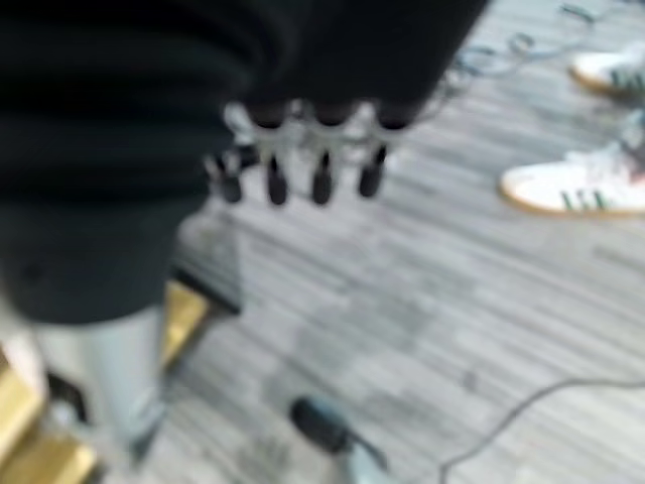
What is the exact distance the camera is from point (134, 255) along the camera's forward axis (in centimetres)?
8.5

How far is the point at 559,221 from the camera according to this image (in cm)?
66.3

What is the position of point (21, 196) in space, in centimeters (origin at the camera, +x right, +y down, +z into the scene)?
(-7.8, -1.7, 8.6)

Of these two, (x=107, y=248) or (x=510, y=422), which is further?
(x=510, y=422)

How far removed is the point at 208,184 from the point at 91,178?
26 millimetres

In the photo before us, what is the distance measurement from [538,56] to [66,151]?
1149 mm

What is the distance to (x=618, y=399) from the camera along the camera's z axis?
20.93 inches

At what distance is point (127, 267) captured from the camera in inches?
3.41

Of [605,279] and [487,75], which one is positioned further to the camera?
[487,75]

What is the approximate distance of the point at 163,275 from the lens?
9.7cm

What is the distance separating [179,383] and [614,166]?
94.9cm

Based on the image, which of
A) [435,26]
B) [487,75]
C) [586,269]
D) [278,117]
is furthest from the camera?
[487,75]

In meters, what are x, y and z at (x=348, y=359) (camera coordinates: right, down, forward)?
(0.080, 0.201, 0.624)

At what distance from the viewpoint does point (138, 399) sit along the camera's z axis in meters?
0.14

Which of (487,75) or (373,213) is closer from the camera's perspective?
(373,213)

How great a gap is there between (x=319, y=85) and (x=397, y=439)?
61.7cm

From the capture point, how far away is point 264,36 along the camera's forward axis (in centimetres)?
6.6

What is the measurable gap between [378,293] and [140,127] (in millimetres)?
633

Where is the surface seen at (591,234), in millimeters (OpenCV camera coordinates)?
(572, -46, 641)

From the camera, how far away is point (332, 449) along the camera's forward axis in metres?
0.55

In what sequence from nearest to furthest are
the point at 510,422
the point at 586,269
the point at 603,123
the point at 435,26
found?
the point at 435,26, the point at 510,422, the point at 586,269, the point at 603,123

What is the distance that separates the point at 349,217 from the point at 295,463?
509 mm

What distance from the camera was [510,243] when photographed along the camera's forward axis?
662mm
